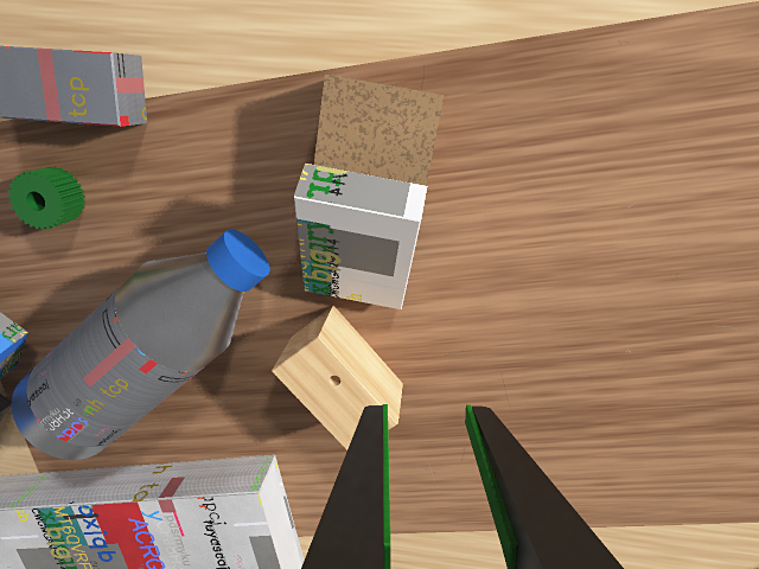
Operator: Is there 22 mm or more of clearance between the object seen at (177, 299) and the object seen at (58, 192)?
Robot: yes
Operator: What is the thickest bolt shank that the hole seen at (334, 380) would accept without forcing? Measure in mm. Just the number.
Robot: 6
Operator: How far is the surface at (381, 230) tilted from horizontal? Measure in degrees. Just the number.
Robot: 39
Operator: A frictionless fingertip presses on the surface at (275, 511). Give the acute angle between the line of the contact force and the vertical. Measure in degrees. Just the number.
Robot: 90
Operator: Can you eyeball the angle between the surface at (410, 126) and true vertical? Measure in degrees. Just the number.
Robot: 90
